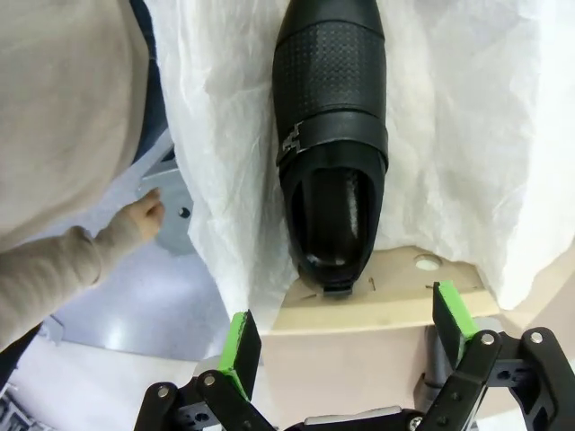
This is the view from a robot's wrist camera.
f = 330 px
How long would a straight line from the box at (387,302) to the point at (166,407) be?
About 20.5 cm, straight-line.
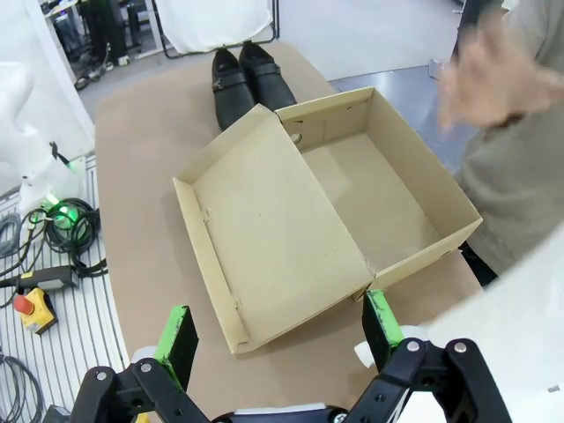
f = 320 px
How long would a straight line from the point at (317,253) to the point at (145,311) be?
About 29.5 cm, straight-line.
